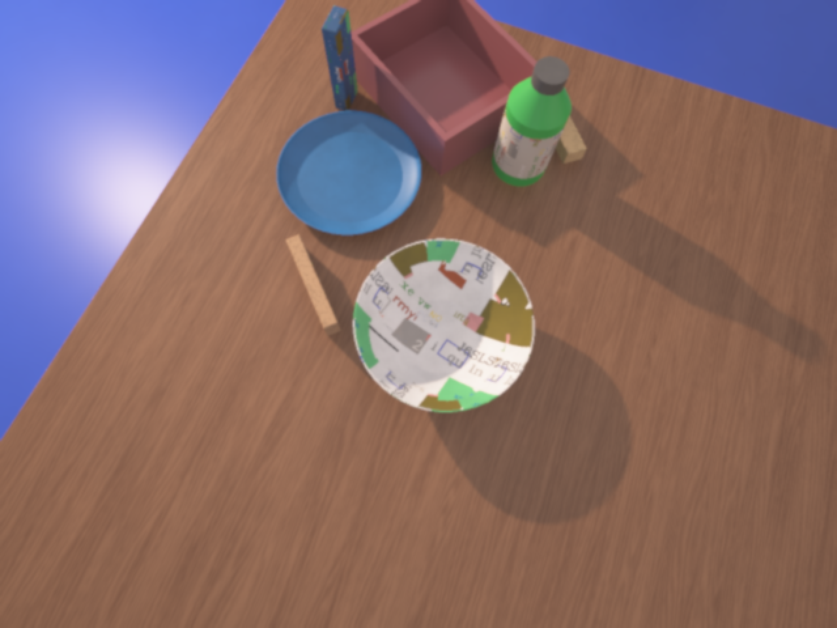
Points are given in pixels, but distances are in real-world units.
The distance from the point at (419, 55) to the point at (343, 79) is 11.8 cm.
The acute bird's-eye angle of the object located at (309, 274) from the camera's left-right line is 65°.
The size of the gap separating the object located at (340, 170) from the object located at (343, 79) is 1.0 cm.
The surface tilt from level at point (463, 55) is 1°.
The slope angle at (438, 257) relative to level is 53°.
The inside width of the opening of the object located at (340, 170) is 14.8 cm.
